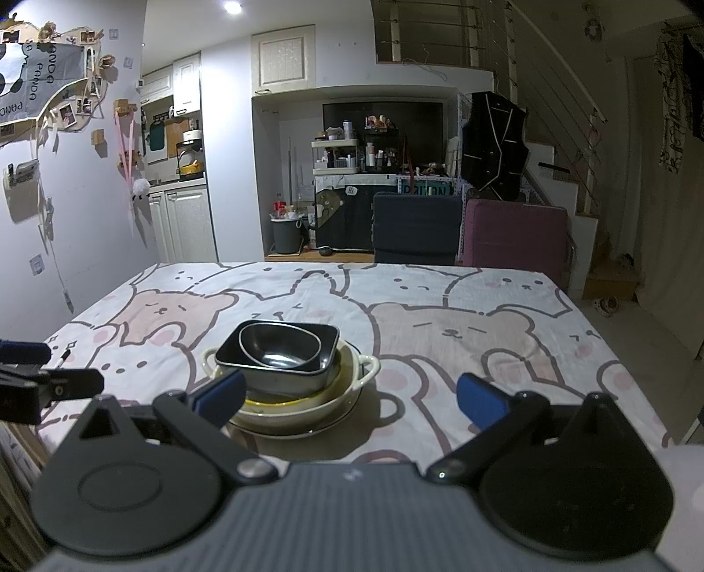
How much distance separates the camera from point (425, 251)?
Maybe 140.0 cm.
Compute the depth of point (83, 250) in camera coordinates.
Estimated at 88.3 cm.
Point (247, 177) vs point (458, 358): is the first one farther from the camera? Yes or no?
Yes
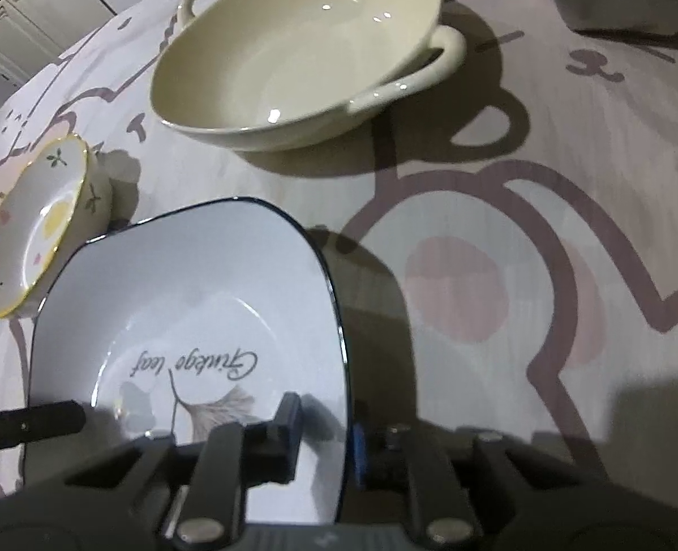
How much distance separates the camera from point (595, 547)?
Maybe 4.4 cm.
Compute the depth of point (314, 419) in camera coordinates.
Estimated at 14.0 cm.
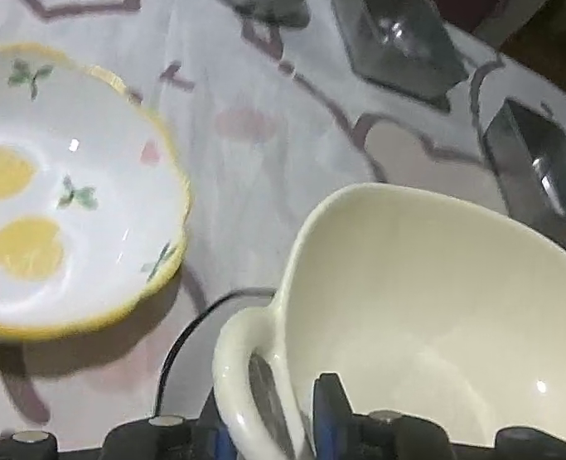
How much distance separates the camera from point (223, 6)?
Maybe 44.7 cm.
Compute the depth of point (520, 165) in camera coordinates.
Estimated at 48.3 cm.
